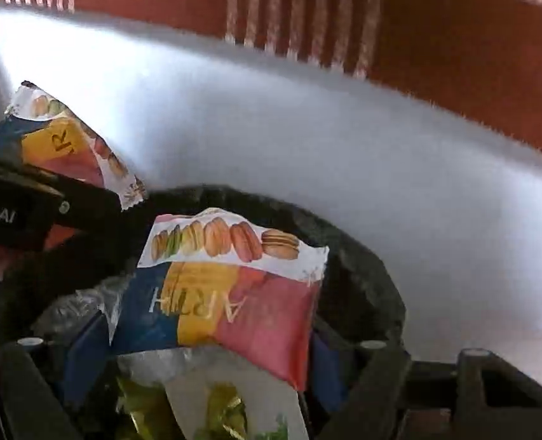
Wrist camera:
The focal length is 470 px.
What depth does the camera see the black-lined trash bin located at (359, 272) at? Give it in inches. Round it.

12

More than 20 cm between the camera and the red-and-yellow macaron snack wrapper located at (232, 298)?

no

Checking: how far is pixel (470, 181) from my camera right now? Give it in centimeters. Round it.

31

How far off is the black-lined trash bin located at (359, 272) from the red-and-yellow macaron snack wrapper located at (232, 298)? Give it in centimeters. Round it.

20

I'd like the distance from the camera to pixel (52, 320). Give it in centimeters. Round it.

33

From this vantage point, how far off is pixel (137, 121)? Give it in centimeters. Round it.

48

